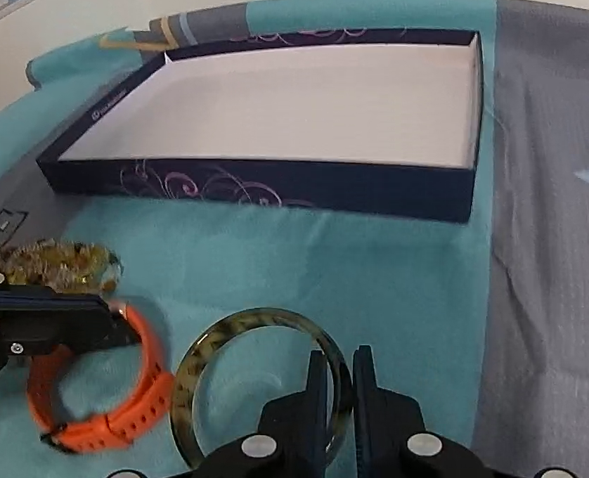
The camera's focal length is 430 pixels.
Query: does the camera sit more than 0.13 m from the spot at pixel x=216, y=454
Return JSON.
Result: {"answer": false}
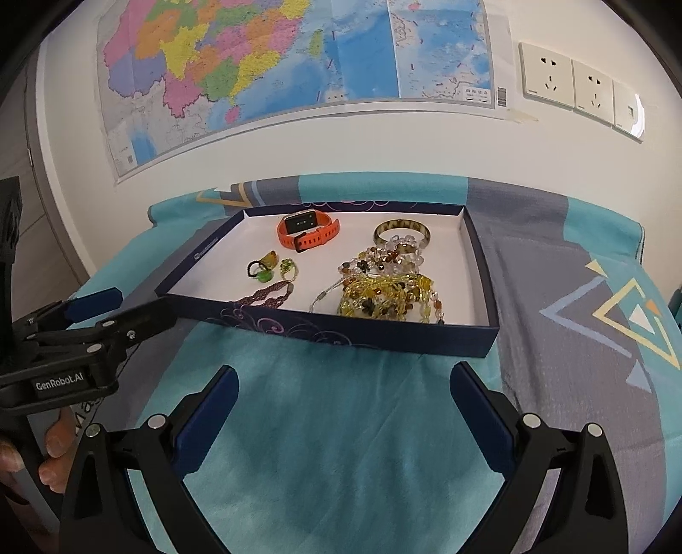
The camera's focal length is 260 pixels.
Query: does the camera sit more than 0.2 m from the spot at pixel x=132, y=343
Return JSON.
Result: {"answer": false}
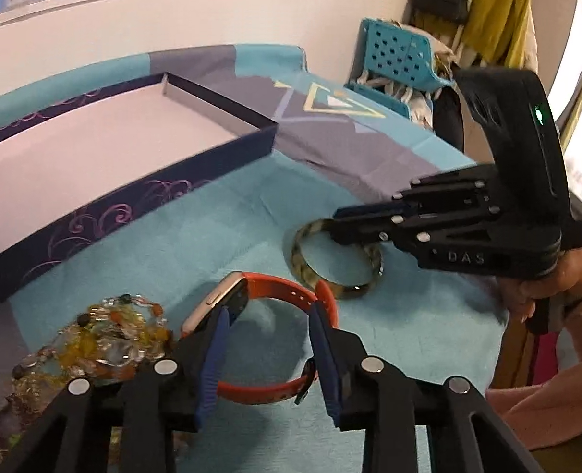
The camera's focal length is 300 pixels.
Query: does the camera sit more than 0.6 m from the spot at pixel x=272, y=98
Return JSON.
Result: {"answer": false}
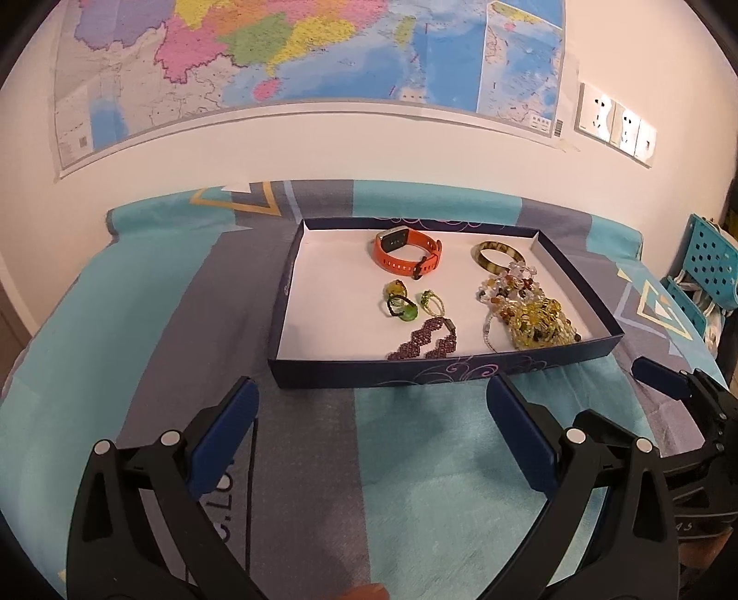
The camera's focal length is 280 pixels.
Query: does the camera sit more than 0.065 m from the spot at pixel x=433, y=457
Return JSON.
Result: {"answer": true}
